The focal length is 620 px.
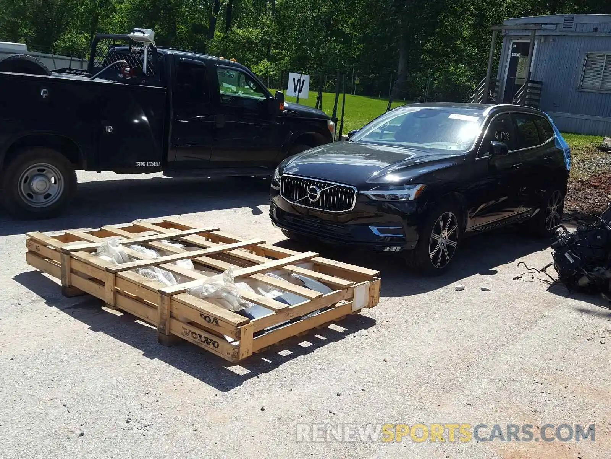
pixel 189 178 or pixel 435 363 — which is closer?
pixel 435 363

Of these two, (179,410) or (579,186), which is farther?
(579,186)

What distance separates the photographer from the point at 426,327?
5402 mm

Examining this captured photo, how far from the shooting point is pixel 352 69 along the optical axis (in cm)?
4891

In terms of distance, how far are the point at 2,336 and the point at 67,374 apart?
867 mm

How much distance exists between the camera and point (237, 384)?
4141 millimetres

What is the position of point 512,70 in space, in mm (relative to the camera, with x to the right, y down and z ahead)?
(8131, -6212, 24516)

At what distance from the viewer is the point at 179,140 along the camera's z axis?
30.0ft

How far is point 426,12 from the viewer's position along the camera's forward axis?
4391 centimetres

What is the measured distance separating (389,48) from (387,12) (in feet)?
13.1

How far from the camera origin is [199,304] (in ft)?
14.5

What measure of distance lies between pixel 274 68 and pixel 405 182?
40.5 meters

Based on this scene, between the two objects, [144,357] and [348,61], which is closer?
[144,357]

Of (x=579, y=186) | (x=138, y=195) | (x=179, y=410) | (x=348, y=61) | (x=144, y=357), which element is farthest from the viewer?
(x=348, y=61)

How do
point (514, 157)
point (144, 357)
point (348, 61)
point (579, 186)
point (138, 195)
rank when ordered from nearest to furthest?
point (144, 357), point (514, 157), point (138, 195), point (579, 186), point (348, 61)

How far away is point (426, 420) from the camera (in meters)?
3.86

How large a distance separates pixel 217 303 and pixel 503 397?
2153 millimetres

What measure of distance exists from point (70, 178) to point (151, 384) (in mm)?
4909

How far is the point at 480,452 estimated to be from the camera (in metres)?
3.57

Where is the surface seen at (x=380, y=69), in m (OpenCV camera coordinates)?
(5.89, -12.44, 48.75)

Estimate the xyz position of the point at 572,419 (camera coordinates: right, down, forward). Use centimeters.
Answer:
(171, 122, 401)

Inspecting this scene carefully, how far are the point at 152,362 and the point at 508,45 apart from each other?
2335 centimetres

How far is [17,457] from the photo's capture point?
3.22m
